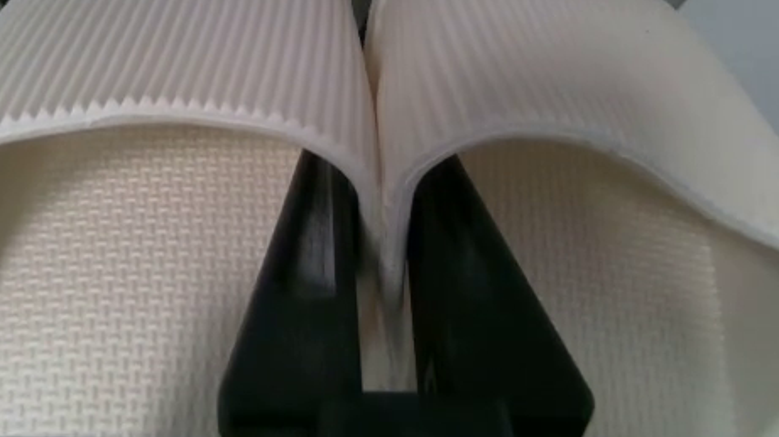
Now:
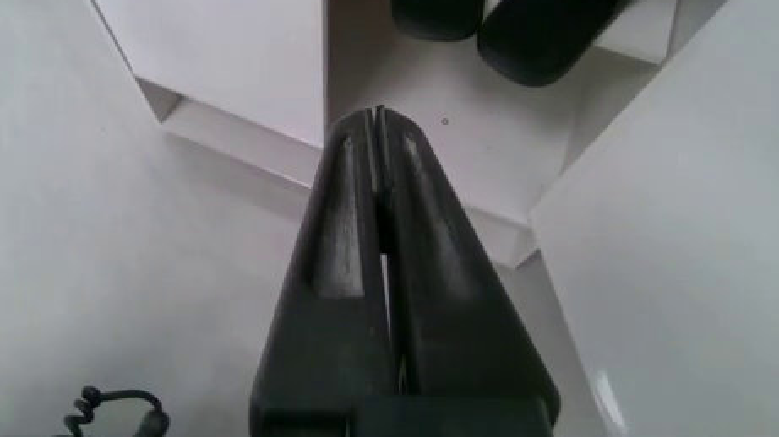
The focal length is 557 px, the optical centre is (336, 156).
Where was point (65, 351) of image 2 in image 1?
out of view
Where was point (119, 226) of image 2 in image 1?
out of view
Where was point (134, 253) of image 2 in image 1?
out of view
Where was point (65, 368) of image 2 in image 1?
out of view
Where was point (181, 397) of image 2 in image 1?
out of view
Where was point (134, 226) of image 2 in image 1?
out of view
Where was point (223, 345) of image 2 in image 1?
out of view
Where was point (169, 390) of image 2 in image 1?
out of view
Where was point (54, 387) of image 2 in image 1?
out of view
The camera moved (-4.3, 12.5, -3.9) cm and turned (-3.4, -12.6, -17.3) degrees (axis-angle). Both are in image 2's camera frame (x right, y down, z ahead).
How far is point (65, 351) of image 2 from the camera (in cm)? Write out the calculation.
Match in image 1: out of view, so can't triangulate
Estimated depth ≈ 69.8 cm
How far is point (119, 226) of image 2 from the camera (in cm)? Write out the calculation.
Match in image 1: out of view, so can't triangulate
Estimated depth ≈ 75.7 cm
